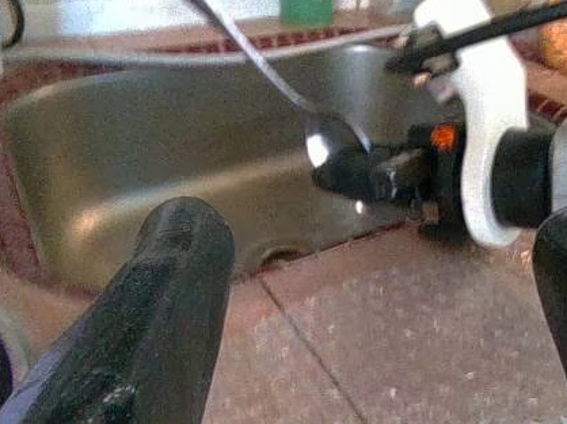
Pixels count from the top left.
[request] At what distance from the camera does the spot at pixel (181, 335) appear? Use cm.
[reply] 7.5
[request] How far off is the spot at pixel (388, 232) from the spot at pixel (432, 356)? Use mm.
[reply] 88
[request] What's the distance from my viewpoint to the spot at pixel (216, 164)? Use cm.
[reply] 59.5
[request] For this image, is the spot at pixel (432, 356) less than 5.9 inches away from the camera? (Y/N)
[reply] N
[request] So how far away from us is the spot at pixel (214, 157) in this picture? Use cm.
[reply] 59.1
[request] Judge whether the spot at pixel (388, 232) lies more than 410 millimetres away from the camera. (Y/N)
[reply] N
